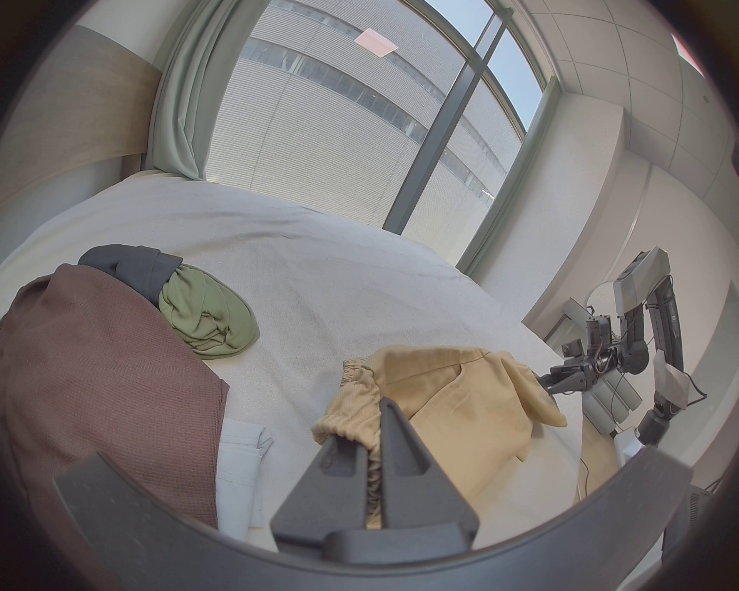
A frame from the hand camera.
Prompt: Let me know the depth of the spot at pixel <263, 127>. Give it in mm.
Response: Somewhere near 762 millimetres.

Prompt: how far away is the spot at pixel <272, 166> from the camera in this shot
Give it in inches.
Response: The camera is 36.2 inches from the spot at pixel <272, 166>.

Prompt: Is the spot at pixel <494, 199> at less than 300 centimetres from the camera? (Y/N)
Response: Y

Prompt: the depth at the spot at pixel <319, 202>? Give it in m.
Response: The spot at pixel <319, 202> sits about 1.195 metres away.

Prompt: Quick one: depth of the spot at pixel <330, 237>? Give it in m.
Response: 0.672 metres or so.

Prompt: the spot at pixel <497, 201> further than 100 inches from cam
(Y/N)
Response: N

